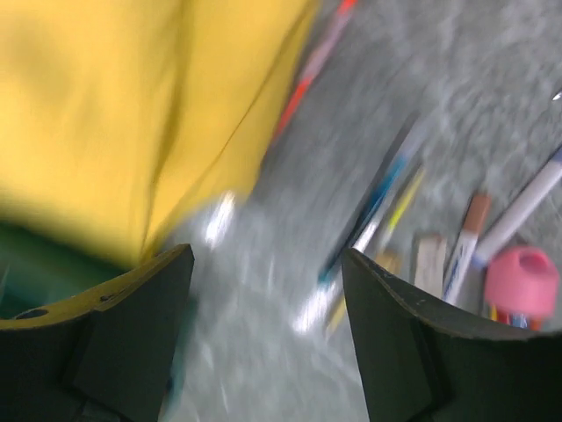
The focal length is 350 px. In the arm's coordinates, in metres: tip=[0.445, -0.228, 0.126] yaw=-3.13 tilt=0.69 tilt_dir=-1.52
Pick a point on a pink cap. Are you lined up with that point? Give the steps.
Pink cap: at (522, 277)
Going straight down, the gripper lands at: (278, 208)
Gap right in the image: about 0.167 m
Gap up in the image: about -0.039 m
Image right, in the arm's axes = (cos(yaw), sin(yaw)) = (cos(-3.13), sin(-3.13)) = (-1.000, -0.012)
Image up, in the arm's axes = (-sin(yaw), cos(yaw)) = (0.012, -1.000)
Move = gap right * image right + gap up * image up = 0.167 * (-1.000, -0.012) + (-0.039) * (0.012, -1.000) = (-0.167, 0.037) m
New position = tip + move = (0.445, -0.228) + (-0.167, 0.037) = (0.278, -0.191) m
Length of the move = sqrt((-0.167)^2 + 0.037^2) = 0.171 m
Lined up (within 0.02 m)? 0.171 >= 0.02, so no
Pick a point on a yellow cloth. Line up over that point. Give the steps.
Yellow cloth: at (141, 105)
Going straight down, the gripper lands at: (278, 208)
Gap right in the image: about -0.082 m
Gap up in the image: about 0.069 m
Image right, in the arm's axes = (cos(yaw), sin(yaw)) = (cos(-3.13), sin(-3.13)) = (-1.000, -0.012)
Image up, in the arm's axes = (-sin(yaw), cos(yaw)) = (0.012, -1.000)
Move = gap right * image right + gap up * image up = -0.082 * (-1.000, -0.012) + 0.069 * (0.012, -1.000) = (0.083, -0.068) m
New position = tip + move = (0.445, -0.228) + (0.083, -0.068) = (0.528, -0.296) m
Length of the move = sqrt(0.083^2 + (-0.068)^2) = 0.107 m
Lined up to begin with (within 0.02 m)? 0.107 >= 0.02, so no
